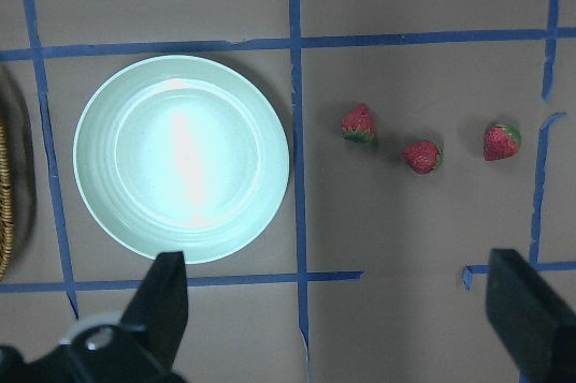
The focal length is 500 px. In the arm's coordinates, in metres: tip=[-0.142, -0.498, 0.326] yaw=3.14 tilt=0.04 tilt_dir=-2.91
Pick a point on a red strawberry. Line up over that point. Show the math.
Red strawberry: at (502, 137)
Where the gripper would land: (307, 114)
Error right in the image ~ 0.177 m
Error up in the image ~ -0.021 m
Image right, in the arm's axes = (cos(yaw), sin(yaw)) = (cos(3.14), sin(3.14)) = (-1.000, 0.002)
Image up, in the arm's axes = (-sin(yaw), cos(yaw)) = (-0.002, -1.000)
Move = error right * image right + error up * image up = 0.177 * (-1.000, 0.002) + (-0.021) * (-0.002, -1.000) = (-0.177, 0.021) m
New position = tip + move = (-0.142, -0.498) + (-0.177, 0.021) = (-0.319, -0.477) m
Length of the move = sqrt((-0.177)**2 + 0.021**2) = 0.178 m
Lined up to begin with (within 0.02 m)? 0.178 >= 0.02, so no
